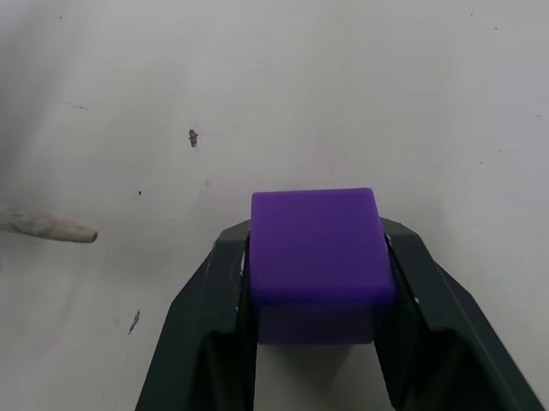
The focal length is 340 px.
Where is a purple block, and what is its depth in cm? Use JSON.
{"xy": [315, 256], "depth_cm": 6.9}
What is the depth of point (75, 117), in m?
0.125
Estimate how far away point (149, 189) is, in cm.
11.4
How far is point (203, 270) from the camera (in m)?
0.068
